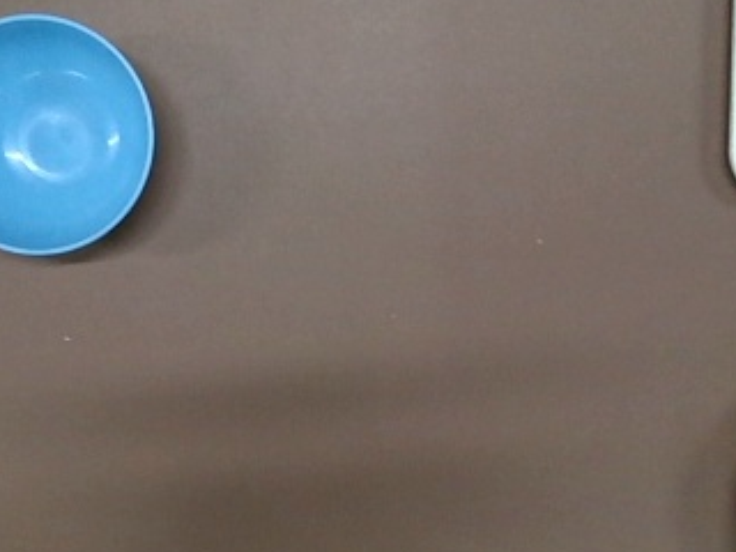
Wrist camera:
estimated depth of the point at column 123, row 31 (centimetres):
53.5
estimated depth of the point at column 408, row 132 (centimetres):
55.4
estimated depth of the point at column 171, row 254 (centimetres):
55.1
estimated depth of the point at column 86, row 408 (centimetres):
55.6
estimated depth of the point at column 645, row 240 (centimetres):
57.1
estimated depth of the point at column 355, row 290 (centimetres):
56.1
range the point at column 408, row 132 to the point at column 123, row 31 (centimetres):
18.6
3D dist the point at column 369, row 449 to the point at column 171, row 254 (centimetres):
17.6
